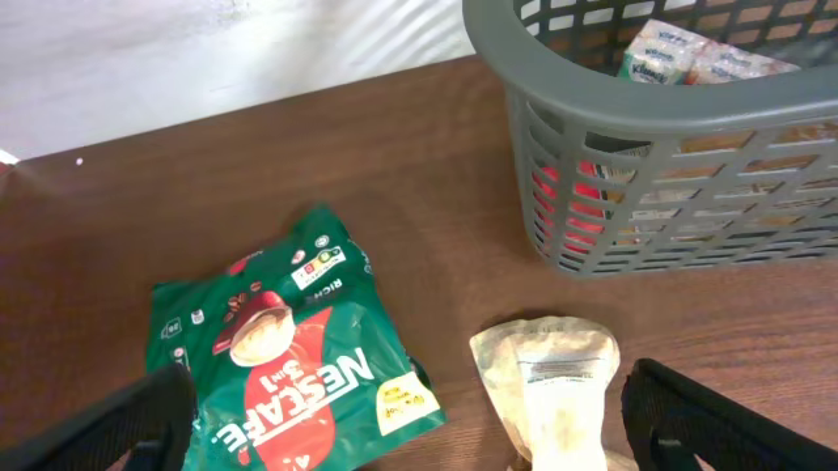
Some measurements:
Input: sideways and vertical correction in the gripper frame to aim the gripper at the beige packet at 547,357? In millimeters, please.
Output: Right by 99 millimeters; down by 156 millimeters
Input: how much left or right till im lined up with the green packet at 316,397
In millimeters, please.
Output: Left by 82 millimeters
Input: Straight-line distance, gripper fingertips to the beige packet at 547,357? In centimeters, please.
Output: About 26.0 centimeters
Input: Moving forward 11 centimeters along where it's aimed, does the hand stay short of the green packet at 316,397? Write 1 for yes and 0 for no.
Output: 1
